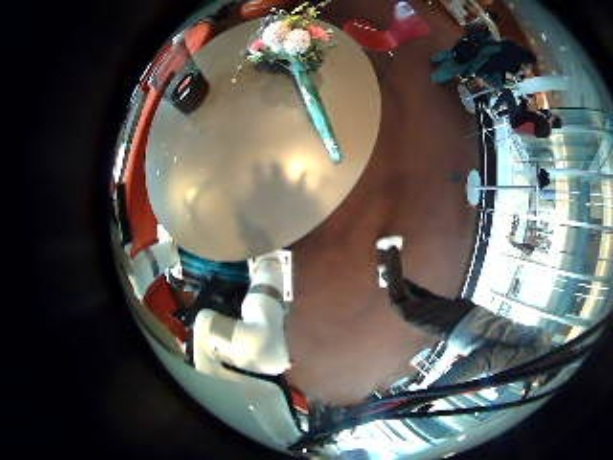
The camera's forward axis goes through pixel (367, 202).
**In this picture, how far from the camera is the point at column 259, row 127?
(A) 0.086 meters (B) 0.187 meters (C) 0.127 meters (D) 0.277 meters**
(D) 0.277 meters

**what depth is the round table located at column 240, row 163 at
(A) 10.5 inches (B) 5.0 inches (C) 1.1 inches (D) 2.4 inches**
(A) 10.5 inches

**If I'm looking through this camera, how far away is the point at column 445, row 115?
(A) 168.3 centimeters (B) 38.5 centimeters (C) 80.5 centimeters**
(A) 168.3 centimeters

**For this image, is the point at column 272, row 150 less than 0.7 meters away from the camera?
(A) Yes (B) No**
(A) Yes

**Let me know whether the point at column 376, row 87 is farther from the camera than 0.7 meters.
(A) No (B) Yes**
(A) No

